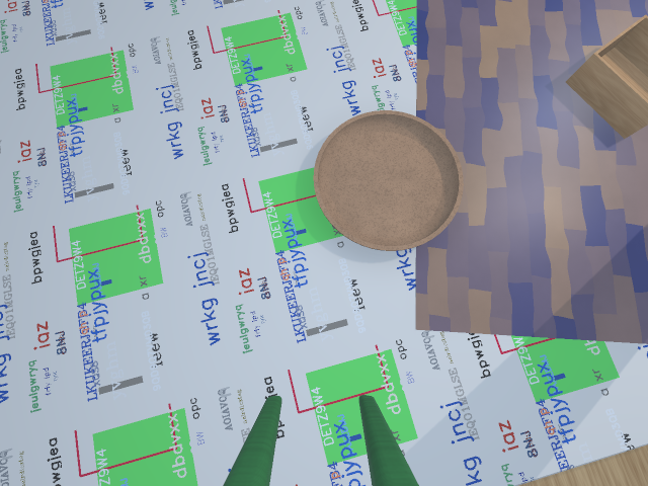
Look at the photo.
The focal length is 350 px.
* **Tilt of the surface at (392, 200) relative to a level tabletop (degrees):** 0°
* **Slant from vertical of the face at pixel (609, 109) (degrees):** 0°
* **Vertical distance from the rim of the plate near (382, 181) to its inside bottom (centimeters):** 1.5cm
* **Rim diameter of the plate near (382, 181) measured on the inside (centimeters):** 14.5cm
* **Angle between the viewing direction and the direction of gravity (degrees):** 13°
